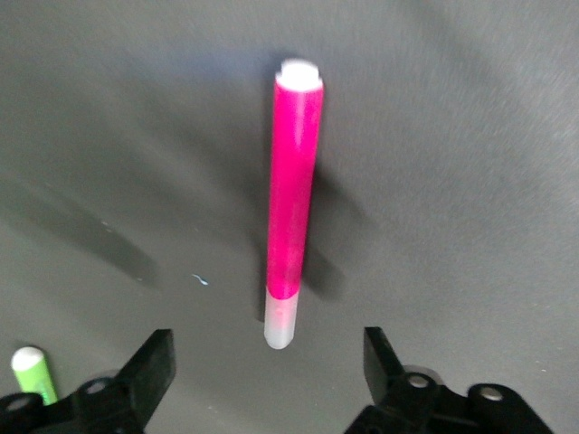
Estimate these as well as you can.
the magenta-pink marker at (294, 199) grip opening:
1.5 centimeters
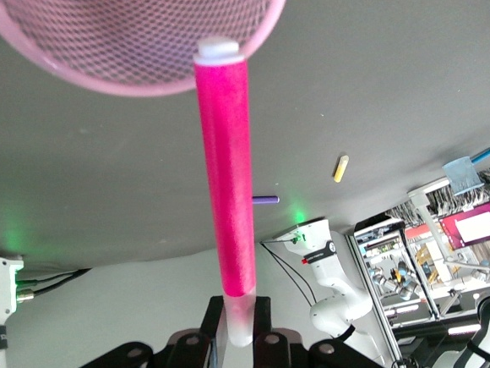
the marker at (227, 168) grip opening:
1.3 centimeters
